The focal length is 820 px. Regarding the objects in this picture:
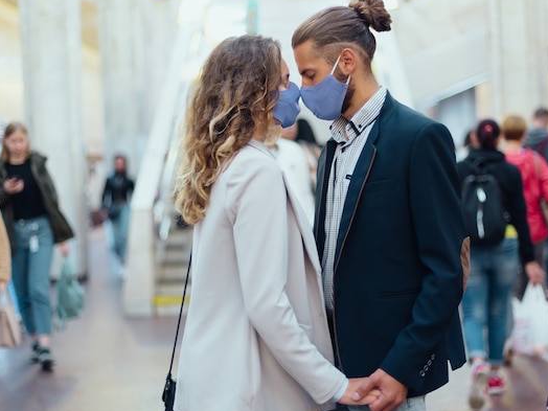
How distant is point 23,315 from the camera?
6539 mm

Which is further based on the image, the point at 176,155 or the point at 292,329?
the point at 176,155

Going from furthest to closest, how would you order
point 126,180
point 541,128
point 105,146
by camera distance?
point 105,146 → point 126,180 → point 541,128

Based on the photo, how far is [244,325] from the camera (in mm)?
2036

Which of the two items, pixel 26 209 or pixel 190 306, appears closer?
pixel 190 306

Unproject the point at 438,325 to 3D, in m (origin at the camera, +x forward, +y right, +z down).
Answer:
(2.07, 0.42, 0.30)

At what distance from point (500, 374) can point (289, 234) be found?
11.9 ft

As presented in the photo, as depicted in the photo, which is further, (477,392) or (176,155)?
(176,155)

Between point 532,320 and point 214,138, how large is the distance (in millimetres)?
3996

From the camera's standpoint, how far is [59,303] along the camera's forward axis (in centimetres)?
663

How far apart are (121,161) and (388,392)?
35.9 feet

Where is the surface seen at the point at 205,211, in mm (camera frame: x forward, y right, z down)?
(2094, -174, 16)

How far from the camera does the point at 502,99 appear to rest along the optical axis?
1327cm

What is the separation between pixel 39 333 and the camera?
6.35 metres

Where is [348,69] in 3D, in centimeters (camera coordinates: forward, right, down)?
(224, 20, -37)

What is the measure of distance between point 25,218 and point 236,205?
4.78 meters

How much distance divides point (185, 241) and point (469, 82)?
328 inches

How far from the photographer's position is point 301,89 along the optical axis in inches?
90.5

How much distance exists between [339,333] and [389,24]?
0.89m

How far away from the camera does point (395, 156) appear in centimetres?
214

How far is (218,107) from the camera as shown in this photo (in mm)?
2114

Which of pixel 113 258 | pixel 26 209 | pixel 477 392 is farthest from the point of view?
pixel 113 258

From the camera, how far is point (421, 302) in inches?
81.6
